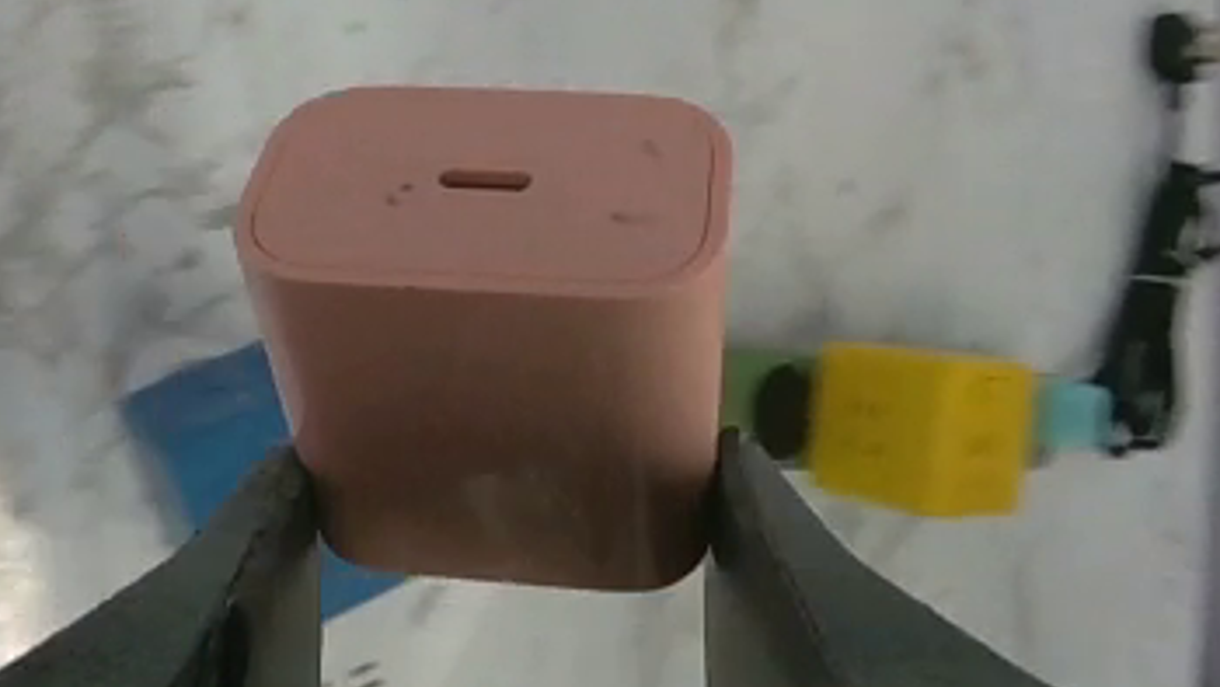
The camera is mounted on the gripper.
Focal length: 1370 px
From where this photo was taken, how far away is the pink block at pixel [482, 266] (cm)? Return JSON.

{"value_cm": 11.1}

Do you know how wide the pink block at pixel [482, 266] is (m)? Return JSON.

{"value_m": 0.039}

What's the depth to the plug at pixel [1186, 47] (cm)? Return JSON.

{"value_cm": 73.6}

